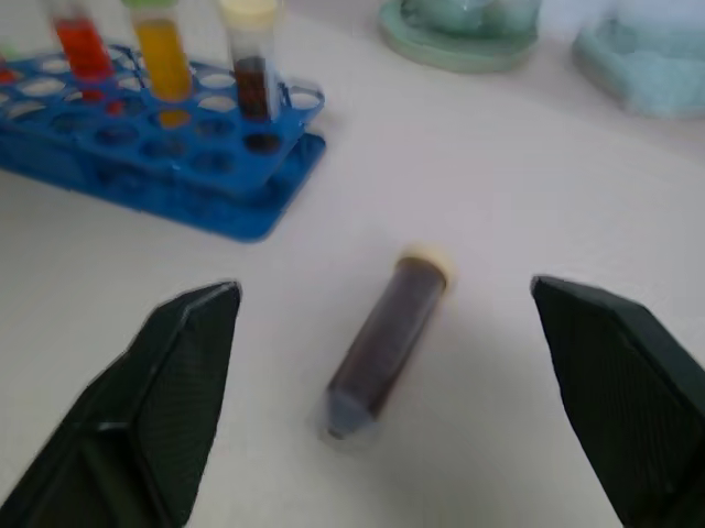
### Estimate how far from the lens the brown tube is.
0.202m.

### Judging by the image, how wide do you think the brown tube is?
0.026m.

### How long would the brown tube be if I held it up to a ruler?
0.103m.

